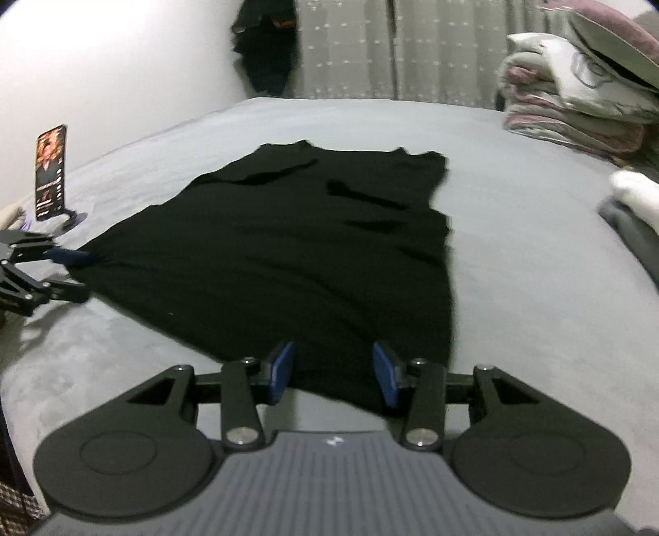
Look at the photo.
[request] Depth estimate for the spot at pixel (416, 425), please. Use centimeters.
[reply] 6.0 cm
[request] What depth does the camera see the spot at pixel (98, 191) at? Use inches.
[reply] 20.4 in
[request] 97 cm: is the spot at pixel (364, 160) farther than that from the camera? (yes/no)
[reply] no
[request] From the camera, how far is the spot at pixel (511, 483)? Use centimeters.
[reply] 3.7 cm
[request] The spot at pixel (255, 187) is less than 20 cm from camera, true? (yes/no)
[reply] no
